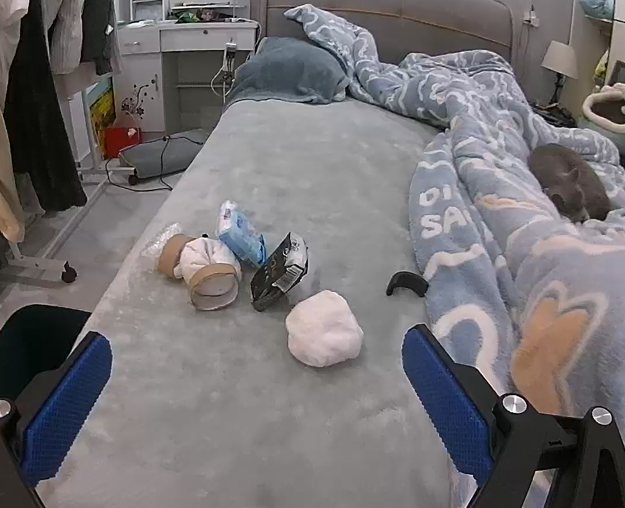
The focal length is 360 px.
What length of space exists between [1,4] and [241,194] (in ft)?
2.143

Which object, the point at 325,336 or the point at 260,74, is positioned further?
the point at 260,74

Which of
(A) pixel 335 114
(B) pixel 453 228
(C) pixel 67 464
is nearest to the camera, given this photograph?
(C) pixel 67 464

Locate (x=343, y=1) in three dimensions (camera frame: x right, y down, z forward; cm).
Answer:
(21.3, -128.3, 153.0)

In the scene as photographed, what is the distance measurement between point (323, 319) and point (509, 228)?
0.263m

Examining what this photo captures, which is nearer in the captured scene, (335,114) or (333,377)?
(333,377)

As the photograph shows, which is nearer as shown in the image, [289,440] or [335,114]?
[289,440]

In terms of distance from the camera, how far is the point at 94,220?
118.7 centimetres

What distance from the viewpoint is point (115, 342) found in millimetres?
302

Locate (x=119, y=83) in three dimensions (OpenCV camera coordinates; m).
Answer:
(-0.991, -0.893, 1.544)

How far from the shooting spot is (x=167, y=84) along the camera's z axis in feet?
5.424

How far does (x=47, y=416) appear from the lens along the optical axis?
0.200ft

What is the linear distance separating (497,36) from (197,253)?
7.128ft

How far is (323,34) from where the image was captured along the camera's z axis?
127.7 centimetres

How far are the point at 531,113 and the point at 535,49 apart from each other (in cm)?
154.5

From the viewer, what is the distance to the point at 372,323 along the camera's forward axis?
1.216 ft

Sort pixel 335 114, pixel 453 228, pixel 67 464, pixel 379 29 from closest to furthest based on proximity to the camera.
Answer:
pixel 67 464, pixel 453 228, pixel 335 114, pixel 379 29

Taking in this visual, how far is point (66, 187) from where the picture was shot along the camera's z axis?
71.6 centimetres

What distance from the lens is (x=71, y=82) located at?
1022 mm

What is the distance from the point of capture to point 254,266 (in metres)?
0.417

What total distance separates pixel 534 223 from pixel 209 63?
1.929 metres

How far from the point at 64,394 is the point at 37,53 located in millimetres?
847

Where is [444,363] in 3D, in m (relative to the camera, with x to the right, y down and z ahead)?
(0.038, 0.031, 0.094)
